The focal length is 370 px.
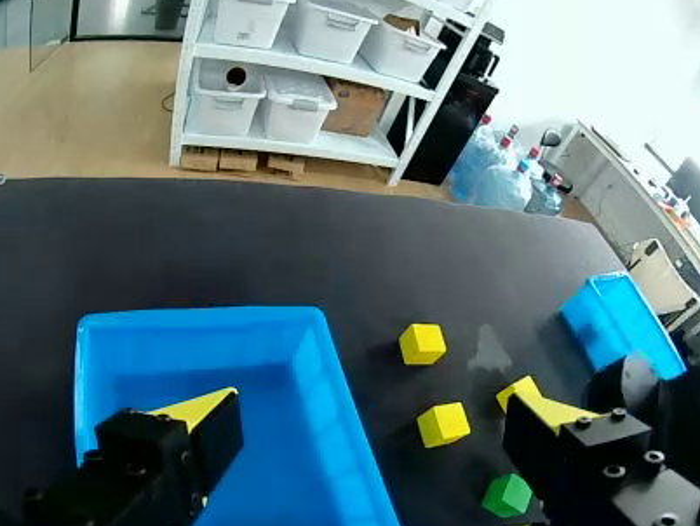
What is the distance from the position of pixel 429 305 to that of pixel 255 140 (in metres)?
1.31

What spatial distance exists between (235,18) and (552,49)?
7.580 feet

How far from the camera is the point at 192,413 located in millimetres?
93

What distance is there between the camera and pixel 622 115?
103.43 inches

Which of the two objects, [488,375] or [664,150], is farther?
[664,150]

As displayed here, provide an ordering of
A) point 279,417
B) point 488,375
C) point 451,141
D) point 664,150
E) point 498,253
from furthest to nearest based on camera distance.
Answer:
point 664,150
point 451,141
point 498,253
point 488,375
point 279,417

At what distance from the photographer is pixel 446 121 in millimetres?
1688

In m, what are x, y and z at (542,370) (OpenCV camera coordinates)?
(0.234, 0.132, 0.392)

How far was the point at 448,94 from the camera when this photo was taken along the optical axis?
61.73 inches

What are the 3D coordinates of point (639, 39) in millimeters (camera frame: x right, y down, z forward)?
(2508, -1990, 1998)

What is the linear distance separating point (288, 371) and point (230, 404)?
0.599 feet

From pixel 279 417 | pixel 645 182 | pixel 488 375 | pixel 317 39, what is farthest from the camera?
pixel 645 182

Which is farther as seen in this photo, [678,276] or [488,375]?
[678,276]

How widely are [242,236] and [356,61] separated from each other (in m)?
1.32

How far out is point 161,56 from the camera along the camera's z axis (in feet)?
6.81

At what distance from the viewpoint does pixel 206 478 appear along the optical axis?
0.09m

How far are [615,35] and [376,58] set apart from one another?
7.855 ft

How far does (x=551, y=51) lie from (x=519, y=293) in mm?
2640

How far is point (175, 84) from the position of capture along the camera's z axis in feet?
6.17

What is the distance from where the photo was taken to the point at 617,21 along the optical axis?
1897mm

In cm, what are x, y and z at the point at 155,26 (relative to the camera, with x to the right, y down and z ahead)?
(-152.2, -179.3, 209.4)

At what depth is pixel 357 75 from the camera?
4.384 ft

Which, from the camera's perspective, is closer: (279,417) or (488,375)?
(279,417)
